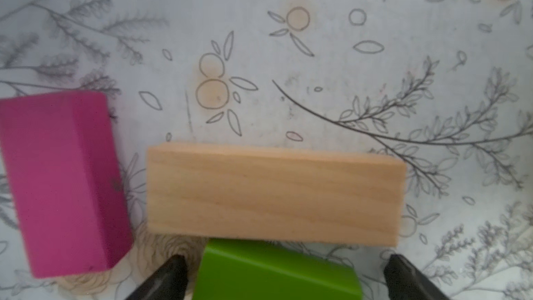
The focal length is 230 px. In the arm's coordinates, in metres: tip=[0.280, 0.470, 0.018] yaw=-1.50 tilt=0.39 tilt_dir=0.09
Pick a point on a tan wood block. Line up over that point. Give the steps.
Tan wood block: at (274, 194)
Where the gripper would land: (288, 267)
Error right in the picture: about -0.005 m
Error up in the picture: about 0.032 m
Picture right, in the arm's axes = (cos(yaw), sin(yaw)) = (cos(-1.50), sin(-1.50)) = (0.071, -0.997)
Picture up, in the arm's axes = (-sin(yaw), cos(yaw)) = (0.997, 0.071)
Move = error right * picture right + error up * picture up = -0.005 * (0.071, -0.997) + 0.032 * (0.997, 0.071) = (0.032, 0.007) m
New position = tip + move = (0.280, 0.470) + (0.032, 0.007) = (0.312, 0.477) m
Length of the move = sqrt(0.032^2 + 0.007^2) = 0.033 m
Lined up before the move (within 0.02 m)? 0.033 >= 0.02, so no
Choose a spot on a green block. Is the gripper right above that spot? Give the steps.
Green block: at (274, 290)
Where the gripper would land: (288, 267)
Error right in the picture: about -0.005 m
Error up in the picture: about 0.001 m
Picture right, in the arm's axes = (cos(yaw), sin(yaw)) = (cos(-1.50), sin(-1.50)) = (0.071, -0.997)
Picture up, in the arm's axes = (-sin(yaw), cos(yaw)) = (0.997, 0.071)
Move = error right * picture right + error up * picture up = -0.005 * (0.071, -0.997) + 0.001 * (0.997, 0.071) = (0.001, 0.005) m
New position = tip + move = (0.280, 0.470) + (0.001, 0.005) = (0.281, 0.475) m
Length of the move = sqrt(0.001^2 + 0.005^2) = 0.005 m
Lined up (within 0.02 m)? 0.005 < 0.02, so yes
